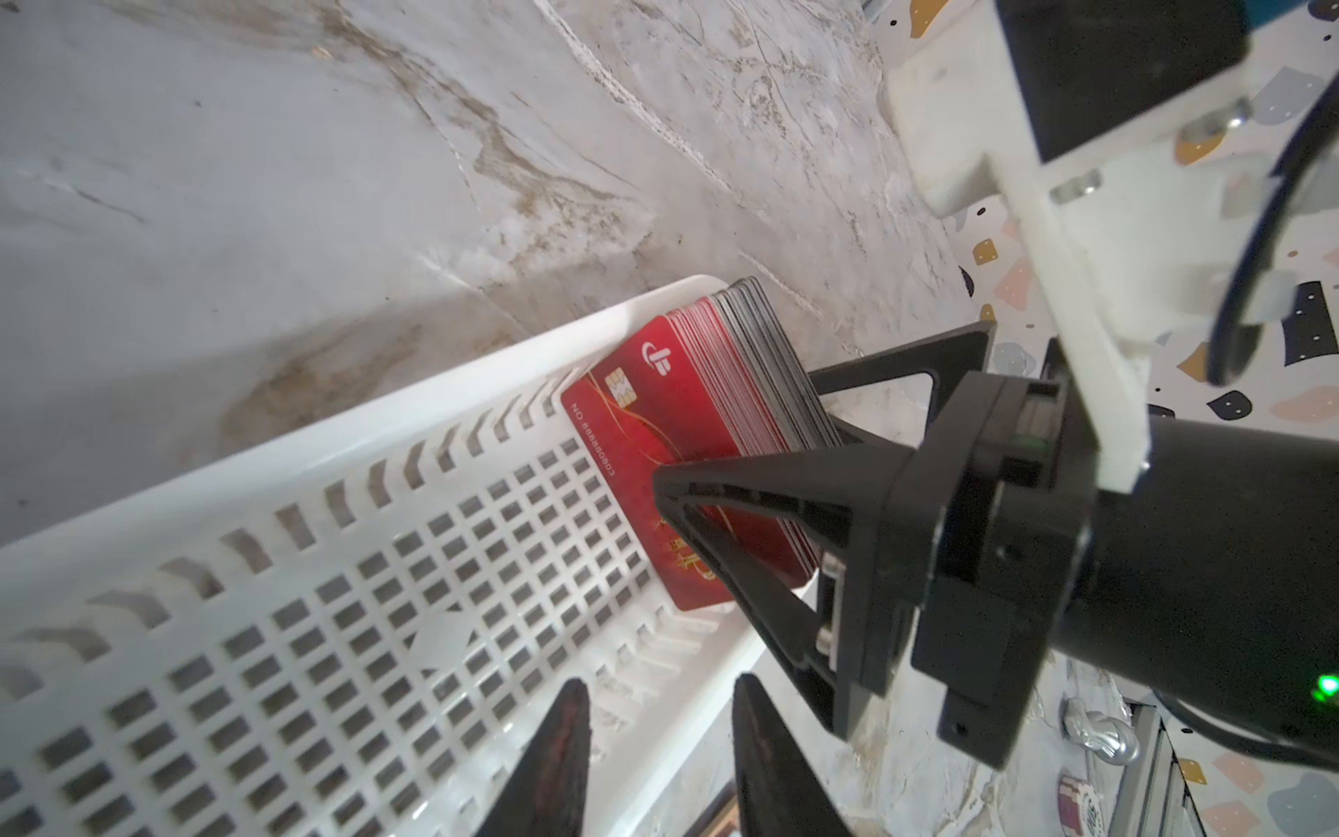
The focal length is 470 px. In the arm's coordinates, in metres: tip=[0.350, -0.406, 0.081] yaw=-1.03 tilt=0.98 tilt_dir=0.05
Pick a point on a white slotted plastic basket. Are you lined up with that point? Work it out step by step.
White slotted plastic basket: pixel (216, 695)
Going straight down, the gripper lands at: (552, 676)
Offset right in the image ≈ -0.076 m
Offset up in the image ≈ 0.000 m
Image right, in the arm's axes = (cos(yaw), sin(yaw)) = (cos(-1.03), sin(-1.03)) = (0.515, -0.857)
Image up, in the arm's axes = (-sin(yaw), cos(yaw)) = (0.857, 0.515)
Move = offset right × image right + offset up × image up = -0.076 × (0.515, -0.857) + 0.000 × (0.857, 0.515) = (-0.039, 0.065) m
Goal = tip + move = (0.350, -0.406) + (-0.039, 0.065) = (0.311, -0.341) m
Length of the move = √((-0.039)² + 0.065²) = 0.076 m
Lined up (within 0.02 m)? 0.076 ≥ 0.02, so no
